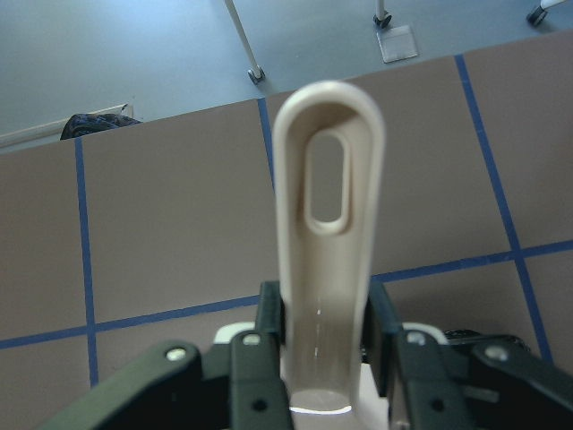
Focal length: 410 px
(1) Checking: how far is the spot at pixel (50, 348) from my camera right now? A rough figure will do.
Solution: about 44 cm
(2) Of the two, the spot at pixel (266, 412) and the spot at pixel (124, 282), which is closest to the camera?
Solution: the spot at pixel (266, 412)
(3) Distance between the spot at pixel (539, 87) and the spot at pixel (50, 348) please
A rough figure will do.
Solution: about 59 cm
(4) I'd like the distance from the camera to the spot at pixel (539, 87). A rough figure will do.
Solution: about 44 cm
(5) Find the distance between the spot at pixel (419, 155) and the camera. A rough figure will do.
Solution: about 44 cm
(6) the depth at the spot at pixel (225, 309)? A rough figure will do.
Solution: about 43 cm
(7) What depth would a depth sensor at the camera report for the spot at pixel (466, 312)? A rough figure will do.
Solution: about 40 cm
